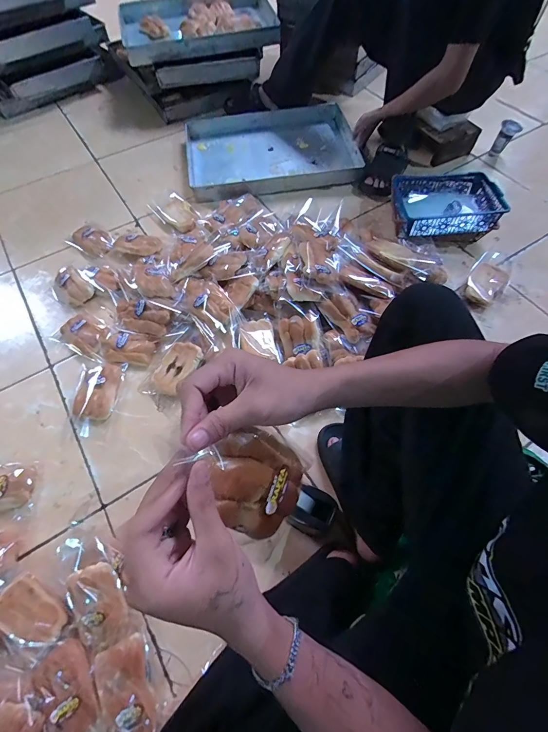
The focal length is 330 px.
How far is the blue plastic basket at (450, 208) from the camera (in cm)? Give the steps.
Endpoints: (393, 211), (510, 207)
Actual size ≈ 37.0 cm
Size in the image = √((510 − 393)² + (211 − 207)²) = 117 px
Distance from the camera = focal length × actual size / size in the image = 330 × 37.0 / 117 = 104.4 cm
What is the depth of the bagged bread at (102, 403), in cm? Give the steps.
Endpoints: (108, 362), (83, 436)
Actual size ≈ 18.9 cm
Size in the image = √((108 − 83)² + (436 − 362)²) = 78 px
Distance from the camera = focal length × actual size / size in the image = 330 × 18.9 / 78 = 80.0 cm
